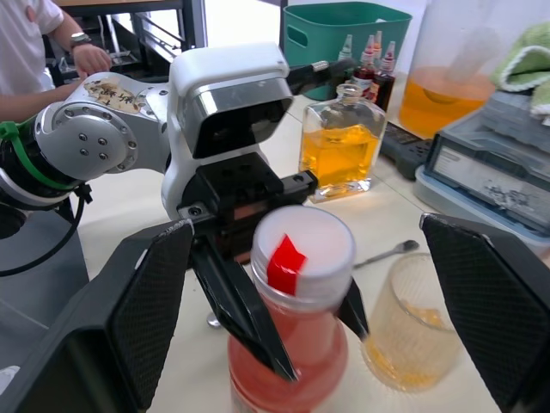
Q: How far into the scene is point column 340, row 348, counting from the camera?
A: approx. 15.7 centimetres
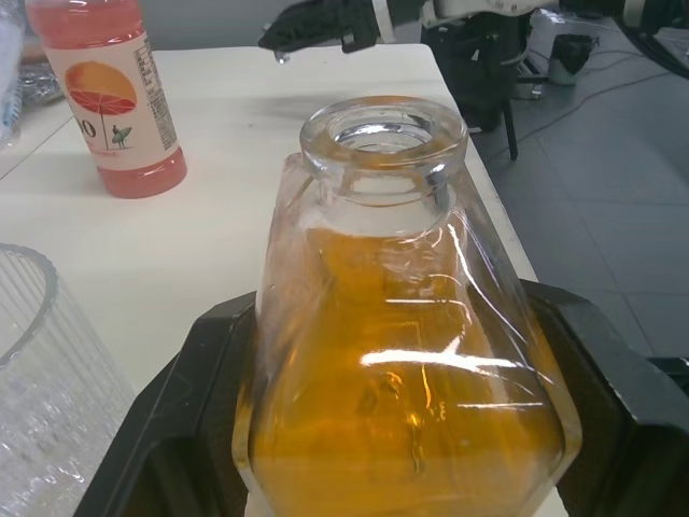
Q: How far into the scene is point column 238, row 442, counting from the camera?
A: approx. 6.3 centimetres
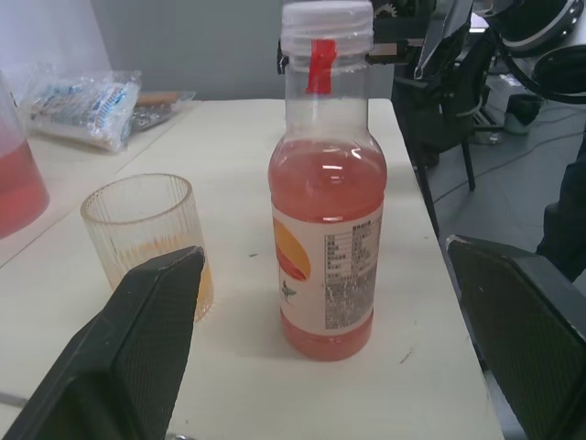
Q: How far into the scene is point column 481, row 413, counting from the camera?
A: approx. 19.2 centimetres
